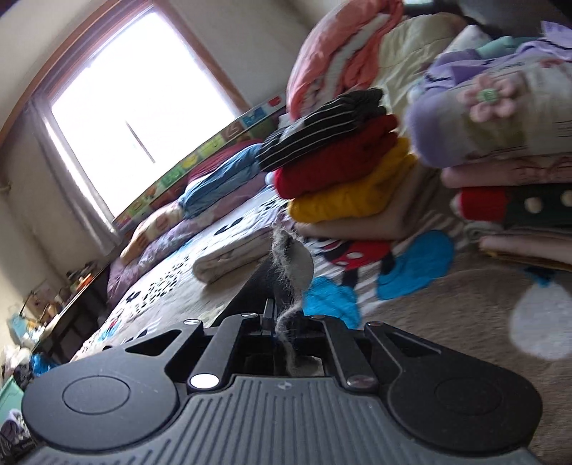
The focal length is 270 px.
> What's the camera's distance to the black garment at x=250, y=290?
About 0.17 m from the camera.
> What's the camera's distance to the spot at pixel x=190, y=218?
About 1.33 m from the camera.
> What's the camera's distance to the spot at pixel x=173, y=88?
About 1.53 m from the camera.
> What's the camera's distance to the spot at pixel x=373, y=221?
About 0.34 m from the camera.
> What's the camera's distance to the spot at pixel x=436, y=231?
About 0.28 m from the camera.
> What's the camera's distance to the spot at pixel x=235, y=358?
About 0.07 m from the camera.
